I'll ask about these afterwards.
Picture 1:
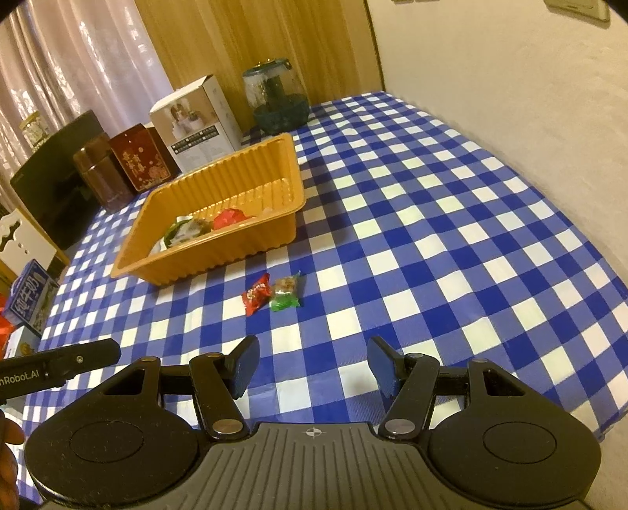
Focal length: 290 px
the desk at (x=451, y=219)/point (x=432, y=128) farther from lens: Point (x=432, y=128).
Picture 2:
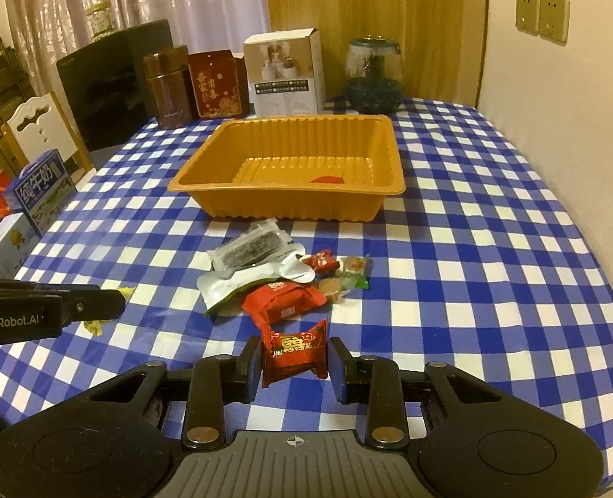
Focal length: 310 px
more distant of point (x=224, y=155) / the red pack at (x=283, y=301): Point (x=224, y=155).
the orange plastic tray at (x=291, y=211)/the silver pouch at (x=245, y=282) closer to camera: The silver pouch.
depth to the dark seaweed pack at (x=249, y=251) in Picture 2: 32.4 cm.
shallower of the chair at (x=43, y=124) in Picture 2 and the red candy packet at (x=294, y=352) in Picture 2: The red candy packet.
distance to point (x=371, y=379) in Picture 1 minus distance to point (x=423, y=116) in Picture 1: -27.8 cm.
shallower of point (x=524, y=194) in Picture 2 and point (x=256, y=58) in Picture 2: Point (x=524, y=194) in Picture 2.
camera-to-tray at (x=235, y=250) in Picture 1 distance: 34.4 cm.
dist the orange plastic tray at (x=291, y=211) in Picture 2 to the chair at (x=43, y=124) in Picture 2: 148.8 cm.
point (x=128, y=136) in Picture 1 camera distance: 51.1 cm.
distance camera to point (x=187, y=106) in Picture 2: 64.3 cm.
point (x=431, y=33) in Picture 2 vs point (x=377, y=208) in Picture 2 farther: Point (x=431, y=33) in Picture 2.
